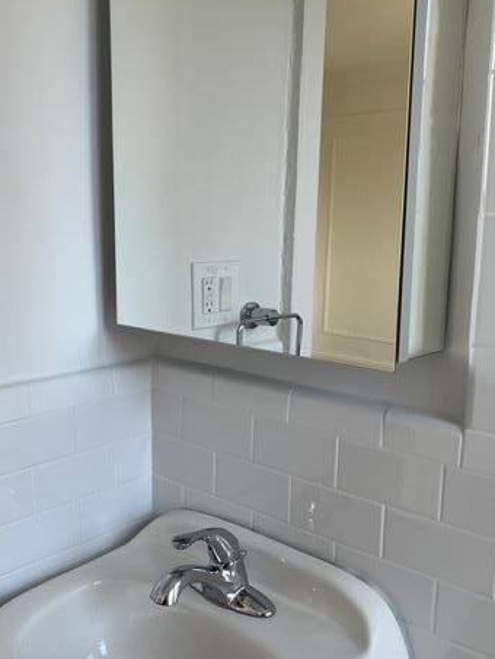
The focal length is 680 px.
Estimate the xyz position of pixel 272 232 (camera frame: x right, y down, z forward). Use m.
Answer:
(0.04, -0.15, 1.06)

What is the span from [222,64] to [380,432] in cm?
64

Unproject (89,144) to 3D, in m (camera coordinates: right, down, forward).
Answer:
(-0.28, -0.32, 1.19)

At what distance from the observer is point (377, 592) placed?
3.41ft

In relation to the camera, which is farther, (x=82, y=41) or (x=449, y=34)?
(x=82, y=41)

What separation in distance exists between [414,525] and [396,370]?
0.76 ft

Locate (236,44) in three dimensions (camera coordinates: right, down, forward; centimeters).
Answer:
(-2, -45, 108)

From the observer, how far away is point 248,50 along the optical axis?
3.51ft

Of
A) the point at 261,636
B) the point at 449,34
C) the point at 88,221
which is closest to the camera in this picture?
the point at 449,34

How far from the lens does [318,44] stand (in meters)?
0.96

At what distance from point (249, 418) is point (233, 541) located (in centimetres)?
22

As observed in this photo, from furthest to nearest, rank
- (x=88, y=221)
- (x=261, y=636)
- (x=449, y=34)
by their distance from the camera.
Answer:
(x=88, y=221), (x=261, y=636), (x=449, y=34)

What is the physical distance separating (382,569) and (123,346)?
24.3 inches

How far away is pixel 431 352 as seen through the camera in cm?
94

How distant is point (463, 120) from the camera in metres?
0.90

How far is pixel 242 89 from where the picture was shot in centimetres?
108

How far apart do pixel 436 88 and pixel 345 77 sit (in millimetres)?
122

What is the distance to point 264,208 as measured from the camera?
1.08m

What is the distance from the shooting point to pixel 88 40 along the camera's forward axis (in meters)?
1.16

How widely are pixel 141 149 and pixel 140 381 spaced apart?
0.45 meters

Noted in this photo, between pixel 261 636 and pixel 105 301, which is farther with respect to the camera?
pixel 105 301

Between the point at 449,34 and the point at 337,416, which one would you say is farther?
the point at 337,416

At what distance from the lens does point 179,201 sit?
3.86 ft
